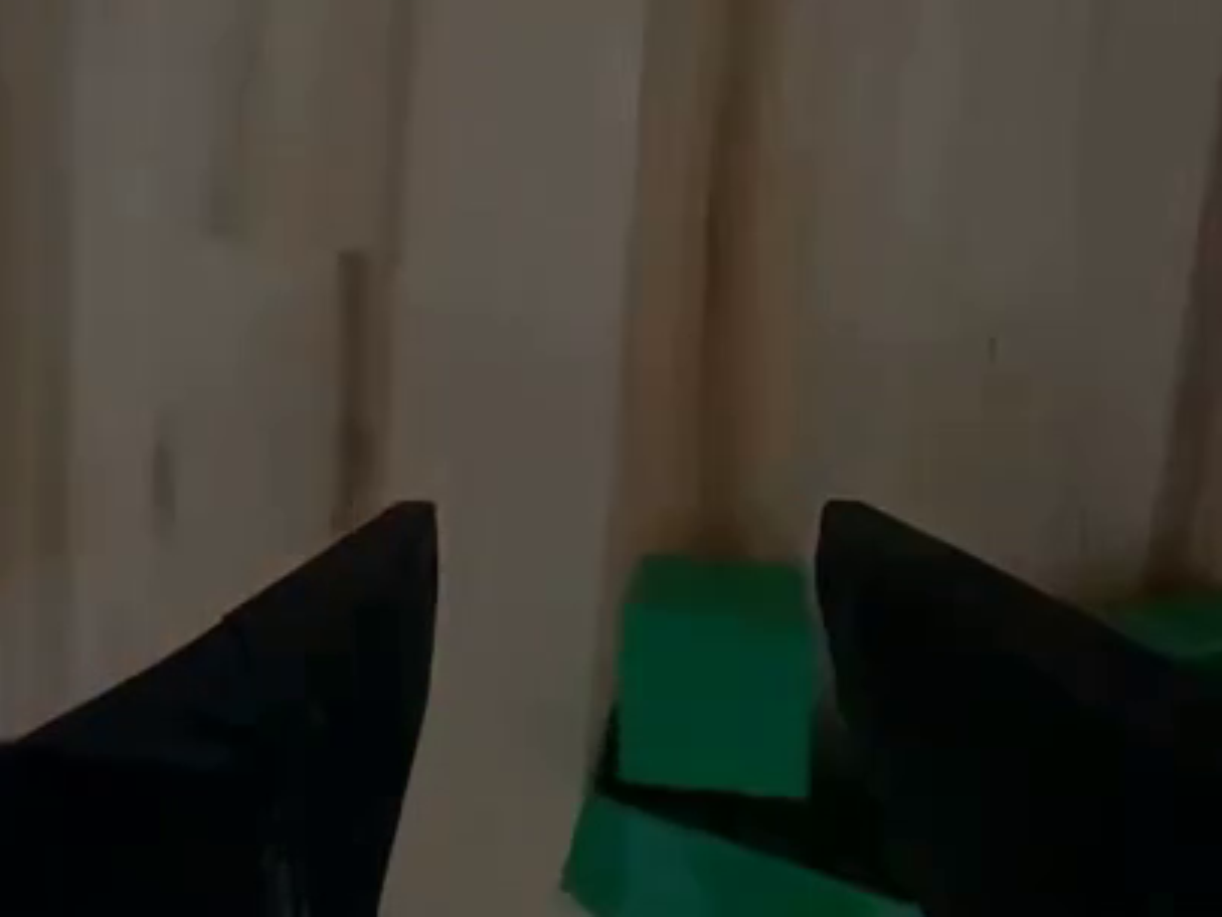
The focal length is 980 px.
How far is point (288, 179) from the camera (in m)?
0.18
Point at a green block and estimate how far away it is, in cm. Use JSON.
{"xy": [716, 634], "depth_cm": 14.9}
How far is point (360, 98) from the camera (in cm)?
17.8
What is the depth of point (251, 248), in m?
0.19
